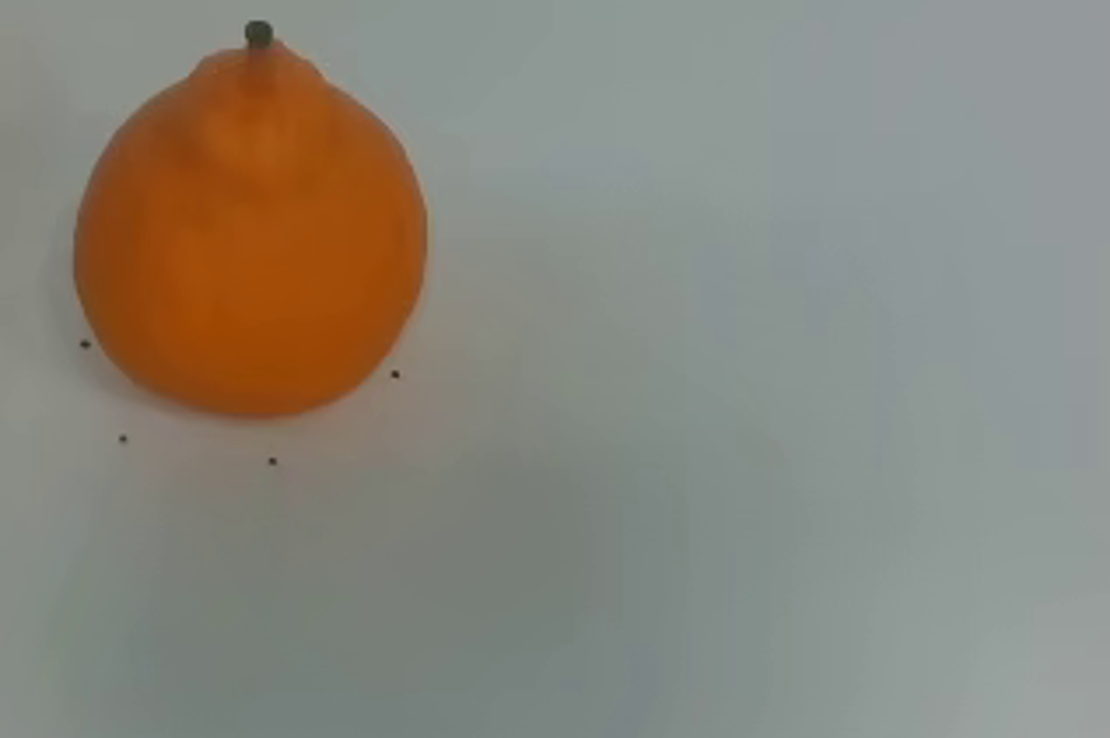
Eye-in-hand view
the orange grasp width ... 3 inches
the orange observed depth ... 18 inches
